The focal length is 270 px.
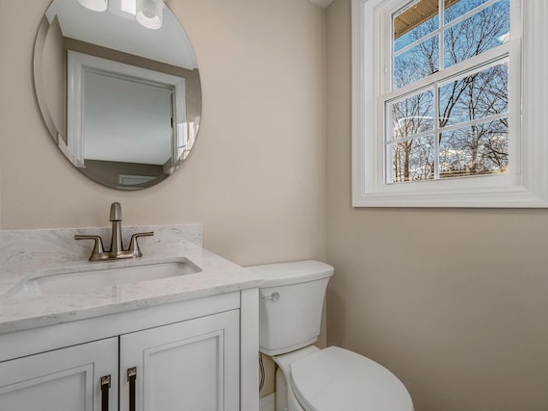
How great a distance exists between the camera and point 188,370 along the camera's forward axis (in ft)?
2.36

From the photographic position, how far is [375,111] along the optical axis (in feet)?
5.01

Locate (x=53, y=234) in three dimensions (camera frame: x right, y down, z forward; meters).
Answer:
(-0.84, 0.11, 1.03)

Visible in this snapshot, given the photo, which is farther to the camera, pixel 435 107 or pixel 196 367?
pixel 435 107

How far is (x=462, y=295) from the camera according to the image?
109cm

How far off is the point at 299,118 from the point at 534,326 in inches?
54.9

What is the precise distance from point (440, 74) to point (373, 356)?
1.45 metres

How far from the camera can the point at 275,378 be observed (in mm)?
1500

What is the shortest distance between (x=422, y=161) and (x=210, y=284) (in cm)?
119

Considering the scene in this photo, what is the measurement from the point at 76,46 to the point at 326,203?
4.80ft

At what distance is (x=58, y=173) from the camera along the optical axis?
106 centimetres

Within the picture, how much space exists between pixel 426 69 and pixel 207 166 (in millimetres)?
1192

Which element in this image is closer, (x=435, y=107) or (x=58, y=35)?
(x=58, y=35)

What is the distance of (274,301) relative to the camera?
1256 millimetres

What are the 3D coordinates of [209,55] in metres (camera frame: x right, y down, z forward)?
(-0.32, -0.75, 1.35)

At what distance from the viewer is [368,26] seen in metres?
1.51

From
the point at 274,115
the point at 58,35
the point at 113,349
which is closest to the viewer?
the point at 113,349

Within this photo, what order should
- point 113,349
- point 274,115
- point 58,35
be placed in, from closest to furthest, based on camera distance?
point 113,349 < point 58,35 < point 274,115

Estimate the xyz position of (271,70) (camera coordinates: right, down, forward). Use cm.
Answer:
(-2, -77, 154)

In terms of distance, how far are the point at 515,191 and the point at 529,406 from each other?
0.73 metres

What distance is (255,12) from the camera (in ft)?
4.88

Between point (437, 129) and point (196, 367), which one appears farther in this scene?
point (437, 129)

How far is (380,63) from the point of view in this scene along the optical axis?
152 cm
